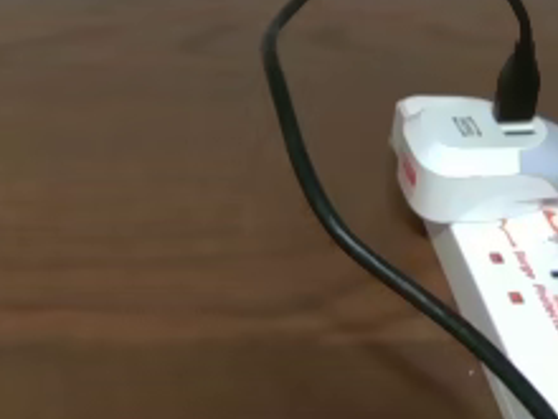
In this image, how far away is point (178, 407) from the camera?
0.990 ft

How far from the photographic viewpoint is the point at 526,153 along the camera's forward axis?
1.137ft

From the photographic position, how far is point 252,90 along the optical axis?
48.4 centimetres

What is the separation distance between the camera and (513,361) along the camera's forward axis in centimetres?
29.6

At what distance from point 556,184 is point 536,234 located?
0.028 m

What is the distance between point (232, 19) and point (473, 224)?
27.8 centimetres

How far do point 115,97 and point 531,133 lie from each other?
23.6 cm

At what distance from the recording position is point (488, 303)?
31.6 centimetres

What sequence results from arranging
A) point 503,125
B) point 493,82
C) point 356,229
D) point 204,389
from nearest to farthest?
1. point 204,389
2. point 503,125
3. point 356,229
4. point 493,82

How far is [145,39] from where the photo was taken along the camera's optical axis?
1.748ft

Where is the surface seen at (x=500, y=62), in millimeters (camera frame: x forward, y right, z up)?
(520, 139, 93)

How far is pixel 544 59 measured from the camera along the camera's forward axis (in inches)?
20.69

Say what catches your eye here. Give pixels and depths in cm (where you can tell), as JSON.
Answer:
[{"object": "charger cable", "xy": [308, 179]}, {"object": "socket", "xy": [549, 321], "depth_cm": 30.5}, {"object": "white adapter", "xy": [473, 146], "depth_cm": 34.5}]

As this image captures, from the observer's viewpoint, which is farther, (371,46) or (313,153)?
(371,46)

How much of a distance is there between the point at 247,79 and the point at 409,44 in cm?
11.7

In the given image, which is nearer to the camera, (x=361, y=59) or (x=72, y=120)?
(x=72, y=120)

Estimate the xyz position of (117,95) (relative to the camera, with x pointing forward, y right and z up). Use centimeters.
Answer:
(47.4, -9.4, 6.7)

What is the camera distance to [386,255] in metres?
0.371
